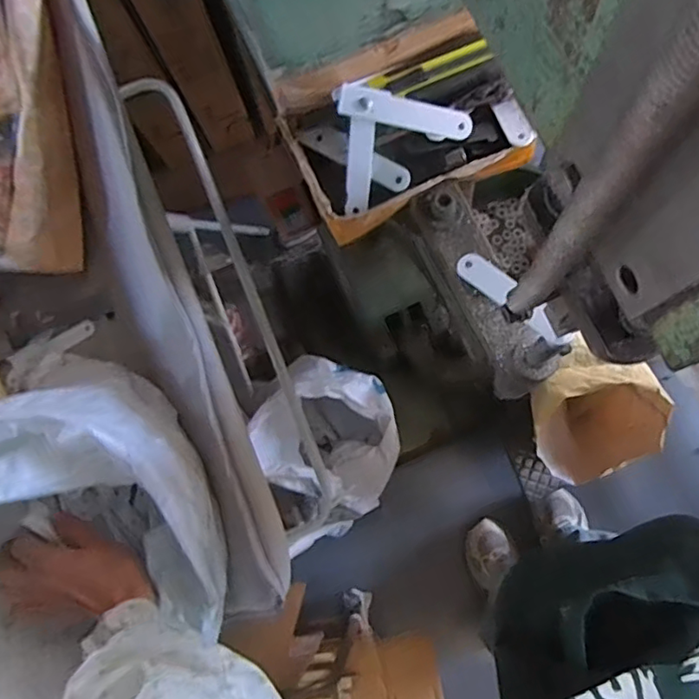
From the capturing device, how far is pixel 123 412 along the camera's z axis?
1.696ft

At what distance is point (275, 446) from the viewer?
1.067 m

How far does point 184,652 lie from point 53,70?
0.584 m

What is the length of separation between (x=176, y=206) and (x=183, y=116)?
1.521 ft

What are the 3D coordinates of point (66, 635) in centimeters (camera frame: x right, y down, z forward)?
(-28.9, 29.9, 64.2)

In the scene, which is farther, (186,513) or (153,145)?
(153,145)

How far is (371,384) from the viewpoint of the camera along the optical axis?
3.730ft

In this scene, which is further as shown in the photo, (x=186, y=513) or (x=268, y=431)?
(x=268, y=431)

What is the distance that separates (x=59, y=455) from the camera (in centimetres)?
50.5

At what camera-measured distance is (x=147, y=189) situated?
0.563m

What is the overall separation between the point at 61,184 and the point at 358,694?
39.30 inches

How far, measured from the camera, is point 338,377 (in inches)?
43.32

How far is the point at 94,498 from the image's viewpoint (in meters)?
0.632

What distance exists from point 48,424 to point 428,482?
36.12 inches

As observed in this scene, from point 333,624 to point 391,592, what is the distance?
5.45 inches

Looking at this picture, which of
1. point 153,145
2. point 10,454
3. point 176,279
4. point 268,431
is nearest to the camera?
point 10,454

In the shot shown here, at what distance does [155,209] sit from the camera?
22.06 inches

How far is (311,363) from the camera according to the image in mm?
1089

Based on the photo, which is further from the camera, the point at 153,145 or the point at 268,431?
the point at 153,145

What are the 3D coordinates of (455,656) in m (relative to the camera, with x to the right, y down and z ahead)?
(0.223, 0.638, 1.168)

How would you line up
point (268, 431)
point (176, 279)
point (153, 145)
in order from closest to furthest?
1. point (176, 279)
2. point (268, 431)
3. point (153, 145)

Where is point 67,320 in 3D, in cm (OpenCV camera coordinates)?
(-31.5, -3.2, 71.3)

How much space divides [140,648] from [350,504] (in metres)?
0.744
